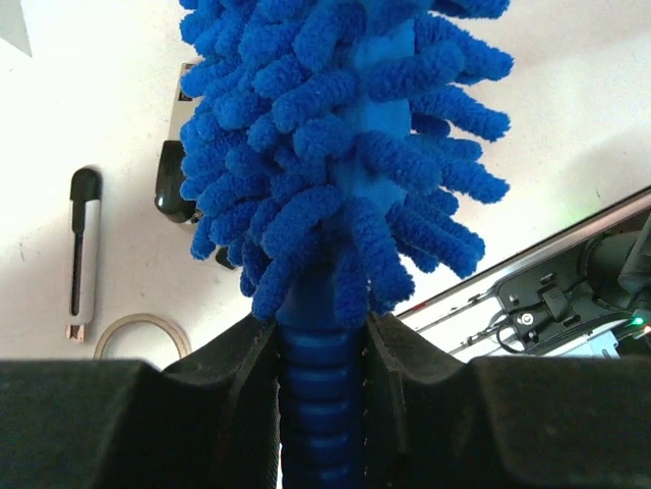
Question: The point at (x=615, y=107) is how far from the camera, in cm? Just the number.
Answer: 35.9

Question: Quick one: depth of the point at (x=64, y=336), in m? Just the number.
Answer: 0.380

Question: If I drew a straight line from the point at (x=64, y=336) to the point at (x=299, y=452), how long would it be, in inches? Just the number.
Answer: 14.5

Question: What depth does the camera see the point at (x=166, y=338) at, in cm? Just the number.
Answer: 37.3

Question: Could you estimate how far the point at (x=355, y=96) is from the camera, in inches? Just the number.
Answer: 3.5

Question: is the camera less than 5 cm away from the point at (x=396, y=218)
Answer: nope

